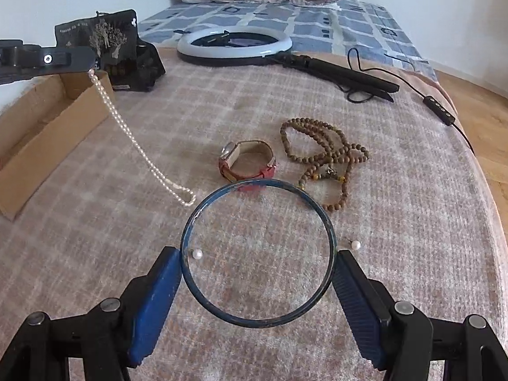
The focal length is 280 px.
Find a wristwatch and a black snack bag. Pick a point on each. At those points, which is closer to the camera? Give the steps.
Wristwatch: pixel (233, 150), depth: about 29.2 cm
Black snack bag: pixel (131, 62), depth: about 38.7 cm
Comparison: 29.2 < 38.7
Closer: wristwatch
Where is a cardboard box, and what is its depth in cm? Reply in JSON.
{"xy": [37, 138], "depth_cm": 25.6}
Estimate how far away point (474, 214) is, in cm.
24.3
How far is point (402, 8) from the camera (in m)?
1.17
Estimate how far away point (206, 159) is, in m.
0.31
